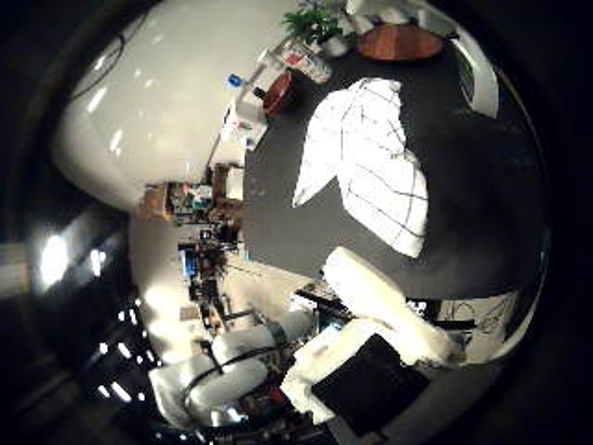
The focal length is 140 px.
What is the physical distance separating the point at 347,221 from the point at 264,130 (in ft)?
1.882

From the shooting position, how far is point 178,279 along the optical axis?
382.9cm

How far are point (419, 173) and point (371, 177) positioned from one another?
9.2 cm

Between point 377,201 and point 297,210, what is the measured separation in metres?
0.233

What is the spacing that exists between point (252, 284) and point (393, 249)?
2636 mm

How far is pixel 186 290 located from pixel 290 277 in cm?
474.5

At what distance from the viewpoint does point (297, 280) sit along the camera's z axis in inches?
61.63

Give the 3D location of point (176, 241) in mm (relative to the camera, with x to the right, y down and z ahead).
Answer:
(-4098, 787, 4009)

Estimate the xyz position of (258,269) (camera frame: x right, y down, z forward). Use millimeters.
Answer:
(-600, 839, 2253)

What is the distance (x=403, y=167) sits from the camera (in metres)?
0.172

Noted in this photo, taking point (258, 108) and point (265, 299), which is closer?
point (258, 108)

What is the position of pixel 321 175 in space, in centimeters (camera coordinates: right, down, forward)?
(6.7, -11.0, 34.2)

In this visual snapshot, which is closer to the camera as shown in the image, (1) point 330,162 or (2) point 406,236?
(2) point 406,236

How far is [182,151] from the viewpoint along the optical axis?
1.081m

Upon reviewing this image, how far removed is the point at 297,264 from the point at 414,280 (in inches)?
11.79

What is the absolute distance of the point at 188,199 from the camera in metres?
1.300

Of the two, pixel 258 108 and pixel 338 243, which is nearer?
pixel 338 243

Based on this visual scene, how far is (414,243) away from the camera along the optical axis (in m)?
0.183

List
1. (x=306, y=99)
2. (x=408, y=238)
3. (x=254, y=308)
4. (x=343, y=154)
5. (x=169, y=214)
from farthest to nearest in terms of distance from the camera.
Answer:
1. (x=254, y=308)
2. (x=169, y=214)
3. (x=306, y=99)
4. (x=343, y=154)
5. (x=408, y=238)

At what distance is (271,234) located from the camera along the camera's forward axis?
1.702 feet

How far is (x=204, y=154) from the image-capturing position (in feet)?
4.023

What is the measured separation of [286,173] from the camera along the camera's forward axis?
0.471 metres

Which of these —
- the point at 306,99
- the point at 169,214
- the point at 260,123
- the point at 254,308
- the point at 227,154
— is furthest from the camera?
the point at 254,308
